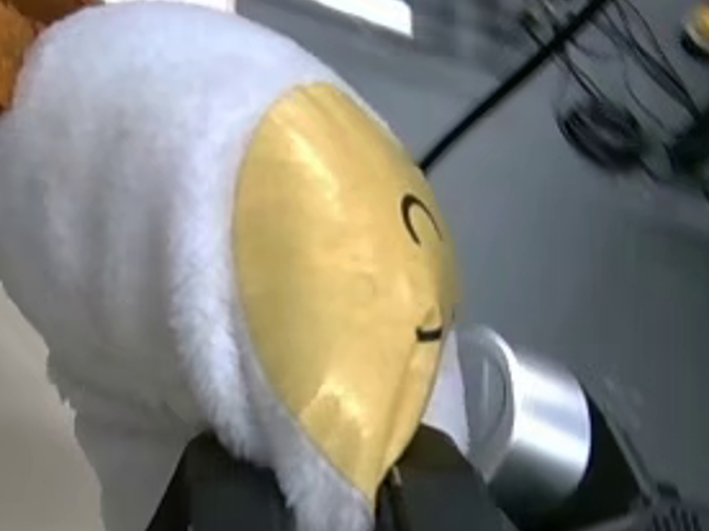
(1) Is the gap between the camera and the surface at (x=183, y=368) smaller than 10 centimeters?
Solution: yes
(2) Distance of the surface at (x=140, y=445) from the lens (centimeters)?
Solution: roughly 8.4 centimeters
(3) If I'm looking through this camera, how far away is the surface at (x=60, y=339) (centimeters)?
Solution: roughly 8.3 centimeters
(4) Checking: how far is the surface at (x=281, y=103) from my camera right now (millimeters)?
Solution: roughly 83 millimeters
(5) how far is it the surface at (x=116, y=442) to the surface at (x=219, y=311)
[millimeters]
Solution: roughly 19 millimeters
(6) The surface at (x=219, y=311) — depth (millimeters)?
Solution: roughly 74 millimeters
